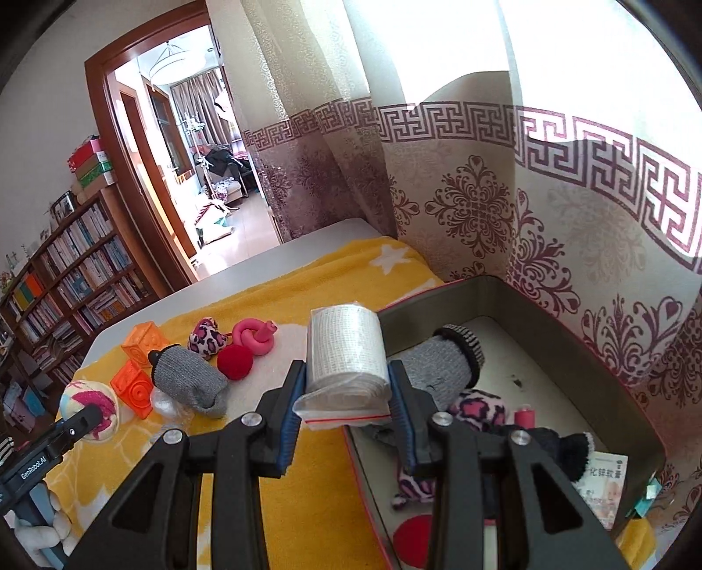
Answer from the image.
Could you estimate how far the patterned curtain at <527, 210> is from the camera? Reply in plain English. The patterned curtain at <527, 210> has a depth from the camera of 169 mm.
Could you estimate how far the spot at pixel <293, 522> is from the camera? Reply in plain English. The spot at pixel <293, 522> has a depth from the camera of 147 mm.
Could you estimate how far the grey sock at <443, 364> is from the camera? Reply in plain English. The grey sock at <443, 364> has a depth from the camera of 168 mm.
Could you estimate how far the red tin box at <571, 333> is from the camera? Reply in plain English. The red tin box at <571, 333> has a depth from the camera of 147 mm.
Could you estimate how far the leopard heart at <206, 338> is from the camera? Reply in plain English. The leopard heart at <206, 338> has a depth from the camera of 302 mm.
Could you estimate how far the grey-and-black sock at <189, 382> is from the camera? Reply in plain English. The grey-and-black sock at <189, 382> has a depth from the camera of 223 mm.
Please tell me the depth of the red pompom at <235, 362> as seen from the camera. Reply in plain English. From the lens, the red pompom at <235, 362> is about 267 mm away.
